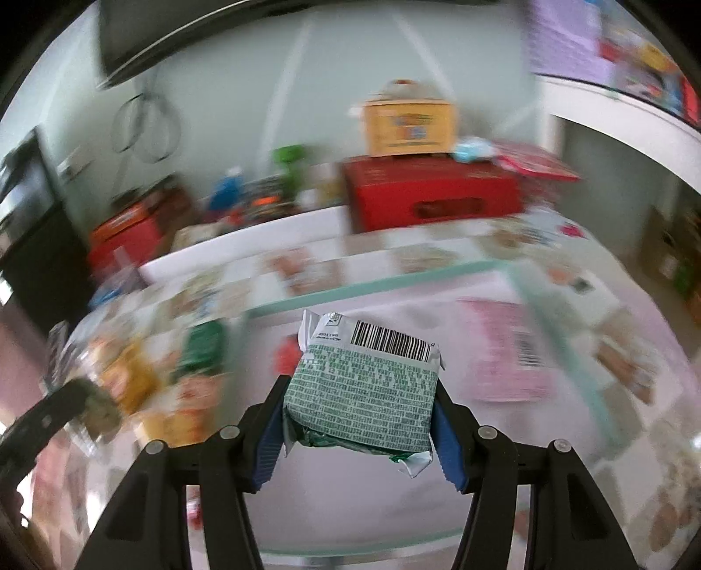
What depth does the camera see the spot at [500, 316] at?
20.4 centimetres.
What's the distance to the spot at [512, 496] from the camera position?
4.6 centimetres.
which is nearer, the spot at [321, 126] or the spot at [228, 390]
The spot at [228, 390].
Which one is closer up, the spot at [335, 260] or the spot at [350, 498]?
The spot at [350, 498].
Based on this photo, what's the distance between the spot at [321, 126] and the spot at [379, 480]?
69.5 centimetres.
